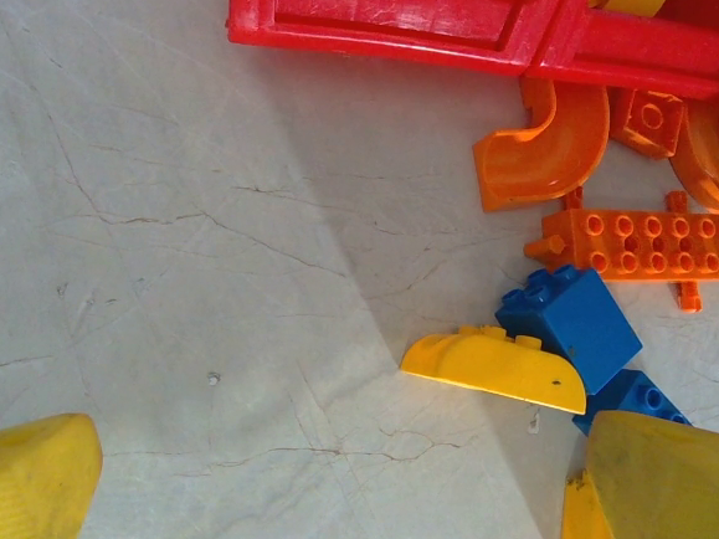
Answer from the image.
Question: lateral delta fingertips to the curved yellow brick seen at [494, 368]
[A] right: 5 cm [B] left: 5 cm
Answer: A

Question: Along the gripper's pointing direction, how far is the fingertip plane from the curved yellow brick seen at [494, 368]?
[A] 12 cm [B] 7 cm [C] 20 cm [D] 34 cm
Answer: B

